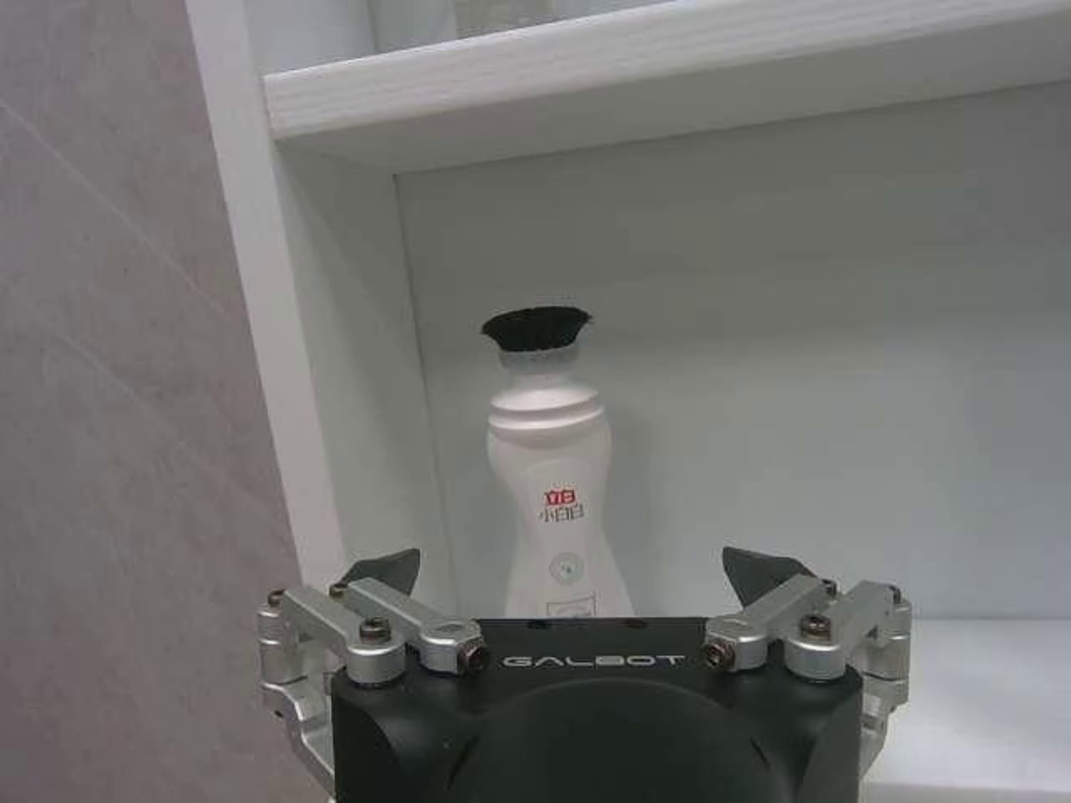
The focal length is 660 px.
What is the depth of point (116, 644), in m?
0.374
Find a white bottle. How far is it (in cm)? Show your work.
Pixel: (548, 434)
Endpoints: (495, 472), (608, 459)
Size in pixels = sqrt((608 - 495)**2 + (472 - 459)**2) = 114 px
True size ~ 3.8 cm
Depth = focal length * true size / size in pixels = 660 * 3.8 / 114 = 22.0 cm
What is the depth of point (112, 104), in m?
0.299
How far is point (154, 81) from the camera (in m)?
0.292
